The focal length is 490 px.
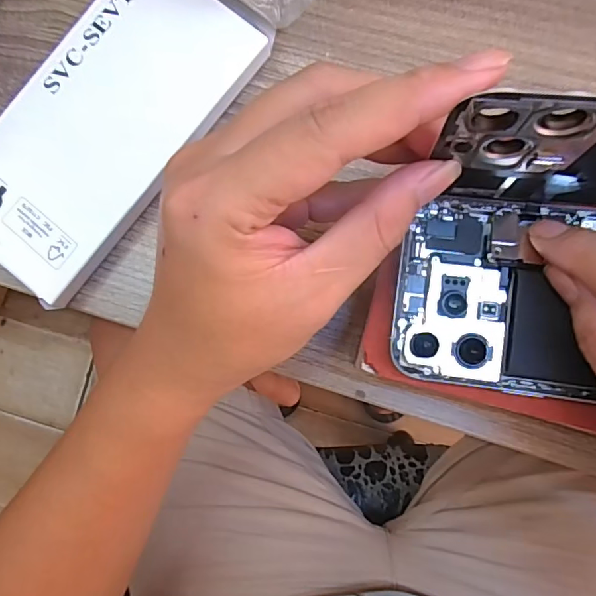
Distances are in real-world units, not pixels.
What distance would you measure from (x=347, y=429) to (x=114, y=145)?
80.9 centimetres

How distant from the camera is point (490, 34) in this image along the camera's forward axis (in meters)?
0.266

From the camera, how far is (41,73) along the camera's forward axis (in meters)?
0.254

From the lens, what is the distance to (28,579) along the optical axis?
0.232 metres

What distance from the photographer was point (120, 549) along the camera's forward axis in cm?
25.8

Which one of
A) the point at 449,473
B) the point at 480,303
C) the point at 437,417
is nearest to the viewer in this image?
the point at 480,303

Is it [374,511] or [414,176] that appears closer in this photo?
[414,176]

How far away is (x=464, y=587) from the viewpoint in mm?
391

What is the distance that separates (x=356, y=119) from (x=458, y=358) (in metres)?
0.109

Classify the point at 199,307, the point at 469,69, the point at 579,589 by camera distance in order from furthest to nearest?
the point at 579,589, the point at 199,307, the point at 469,69

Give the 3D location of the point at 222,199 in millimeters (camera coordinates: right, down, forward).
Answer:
(-24, -30, 152)

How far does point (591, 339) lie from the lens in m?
0.185

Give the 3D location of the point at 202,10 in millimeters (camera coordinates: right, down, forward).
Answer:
(-49, -146, 256)

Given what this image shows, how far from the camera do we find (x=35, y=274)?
241mm

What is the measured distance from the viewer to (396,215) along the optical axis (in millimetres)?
178

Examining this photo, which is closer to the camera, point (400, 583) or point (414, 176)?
point (414, 176)

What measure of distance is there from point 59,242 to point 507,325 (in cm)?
21.4

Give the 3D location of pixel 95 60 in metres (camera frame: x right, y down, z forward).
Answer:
(-0.105, -0.123, 0.256)

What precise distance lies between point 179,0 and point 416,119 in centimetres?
17.7

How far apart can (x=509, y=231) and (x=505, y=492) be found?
0.289 meters

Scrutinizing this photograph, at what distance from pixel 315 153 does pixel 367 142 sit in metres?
0.015

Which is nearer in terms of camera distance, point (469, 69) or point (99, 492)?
point (469, 69)

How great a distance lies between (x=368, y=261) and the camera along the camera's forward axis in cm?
18.1
